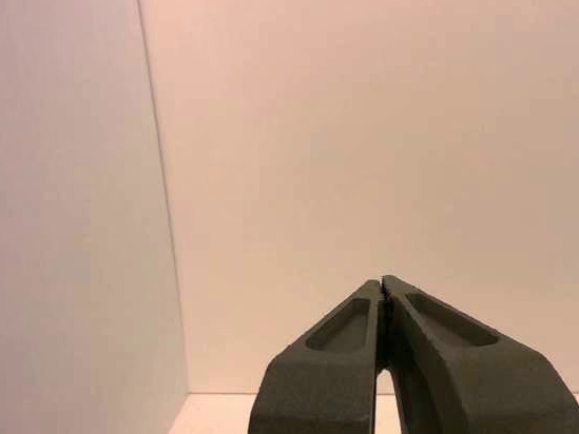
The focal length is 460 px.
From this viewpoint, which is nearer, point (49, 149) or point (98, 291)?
point (49, 149)

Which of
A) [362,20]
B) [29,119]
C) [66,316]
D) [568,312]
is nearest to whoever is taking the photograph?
[29,119]

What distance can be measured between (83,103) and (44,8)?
6.4 centimetres

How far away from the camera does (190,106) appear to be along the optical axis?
42.9cm

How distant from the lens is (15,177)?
29.9cm

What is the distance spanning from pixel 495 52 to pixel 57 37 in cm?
33.2

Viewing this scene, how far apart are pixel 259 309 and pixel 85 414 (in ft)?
0.578

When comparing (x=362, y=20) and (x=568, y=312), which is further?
(x=568, y=312)

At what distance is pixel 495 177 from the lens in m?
0.400

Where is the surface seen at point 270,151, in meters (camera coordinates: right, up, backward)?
(-0.016, 0.061, -0.428)

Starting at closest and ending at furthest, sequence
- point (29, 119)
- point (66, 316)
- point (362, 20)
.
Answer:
1. point (29, 119)
2. point (66, 316)
3. point (362, 20)

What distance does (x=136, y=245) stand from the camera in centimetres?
41.8

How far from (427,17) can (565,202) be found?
0.211 metres

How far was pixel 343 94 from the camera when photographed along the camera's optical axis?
401 mm

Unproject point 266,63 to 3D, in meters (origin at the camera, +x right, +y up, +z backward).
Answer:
(-0.019, 0.135, -0.406)

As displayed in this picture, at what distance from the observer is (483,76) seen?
0.375 m

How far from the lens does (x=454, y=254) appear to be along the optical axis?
1.403ft

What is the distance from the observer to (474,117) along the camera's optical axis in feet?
1.268

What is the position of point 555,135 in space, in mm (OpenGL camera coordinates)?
(237, 73, -379)

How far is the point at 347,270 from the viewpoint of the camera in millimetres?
448

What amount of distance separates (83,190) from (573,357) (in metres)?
0.480

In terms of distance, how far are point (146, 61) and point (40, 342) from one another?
0.809 feet
